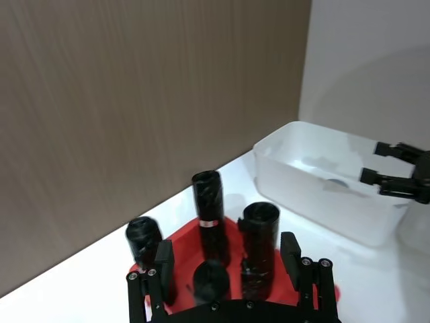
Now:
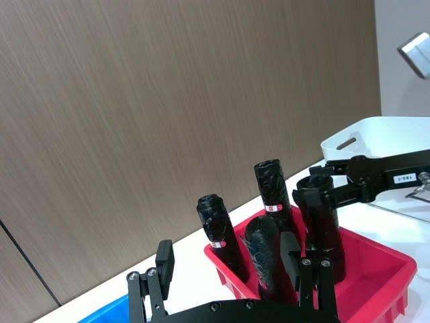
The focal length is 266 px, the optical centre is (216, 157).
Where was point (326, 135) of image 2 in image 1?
[253, 130]
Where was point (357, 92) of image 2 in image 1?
[284, 90]
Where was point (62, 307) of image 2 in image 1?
out of view
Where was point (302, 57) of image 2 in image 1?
[244, 48]
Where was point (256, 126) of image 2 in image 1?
[189, 118]
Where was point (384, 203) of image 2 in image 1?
[302, 210]
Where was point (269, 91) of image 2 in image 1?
[206, 80]
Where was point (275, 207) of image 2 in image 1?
[210, 223]
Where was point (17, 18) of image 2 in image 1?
out of view
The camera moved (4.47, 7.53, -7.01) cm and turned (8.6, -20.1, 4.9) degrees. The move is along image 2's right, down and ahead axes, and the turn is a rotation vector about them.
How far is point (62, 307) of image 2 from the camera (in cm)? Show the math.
In image 1: out of view, so can't triangulate
Depth ≈ 51.8 cm
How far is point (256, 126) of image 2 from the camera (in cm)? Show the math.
In image 1: (189, 118)
Lens distortion: small
With the camera's turn undone = (189, 118) rotated by (-8.6, 20.1, -4.9) degrees = (282, 156)
Disparity in y = 156 − 126 = 30 px
Pixels from centre = 156 − 157 = -1 px
Depth = (focal length × move down − pixels from centre × move ahead) / disparity = (266 × 7.53 − (-1) × (-7.01)) / 30 = (2002.98 − 7.01) / 30 = 1995.97 / 30 = 66.5 cm
